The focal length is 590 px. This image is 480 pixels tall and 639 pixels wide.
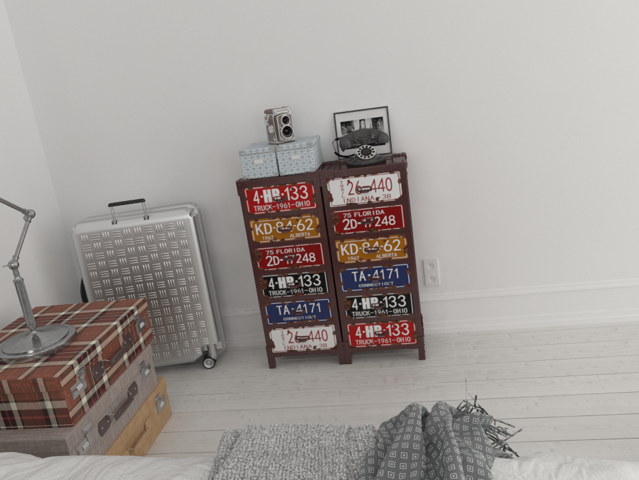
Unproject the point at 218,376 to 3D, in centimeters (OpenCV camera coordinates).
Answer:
(-49, 67, 288)

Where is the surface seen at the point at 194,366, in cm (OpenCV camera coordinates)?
(-64, 65, 302)

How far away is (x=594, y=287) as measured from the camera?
2816mm

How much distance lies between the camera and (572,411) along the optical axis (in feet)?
7.27

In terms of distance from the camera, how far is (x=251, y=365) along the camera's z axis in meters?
2.94

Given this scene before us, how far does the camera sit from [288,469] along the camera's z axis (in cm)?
123

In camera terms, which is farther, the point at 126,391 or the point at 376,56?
the point at 376,56

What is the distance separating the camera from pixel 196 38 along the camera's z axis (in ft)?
9.03

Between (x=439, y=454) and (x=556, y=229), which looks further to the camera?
(x=556, y=229)

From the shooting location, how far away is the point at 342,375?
8.93ft

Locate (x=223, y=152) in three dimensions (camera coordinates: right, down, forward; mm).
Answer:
(-470, -430, 2894)

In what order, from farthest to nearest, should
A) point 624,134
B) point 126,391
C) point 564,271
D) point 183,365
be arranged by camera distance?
point 183,365, point 564,271, point 624,134, point 126,391

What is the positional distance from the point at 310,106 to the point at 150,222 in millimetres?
925

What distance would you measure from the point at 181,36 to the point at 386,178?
3.88ft

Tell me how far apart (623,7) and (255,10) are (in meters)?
1.58

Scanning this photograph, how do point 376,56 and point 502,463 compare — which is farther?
point 376,56

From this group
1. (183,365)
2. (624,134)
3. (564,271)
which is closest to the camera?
(624,134)

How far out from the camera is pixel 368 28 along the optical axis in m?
2.63

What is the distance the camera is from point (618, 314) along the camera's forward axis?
9.30 ft

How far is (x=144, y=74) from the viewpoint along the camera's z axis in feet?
9.31

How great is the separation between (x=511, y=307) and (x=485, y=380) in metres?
0.54

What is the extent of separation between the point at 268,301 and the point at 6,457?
1.38 meters

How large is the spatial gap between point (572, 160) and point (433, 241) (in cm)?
73
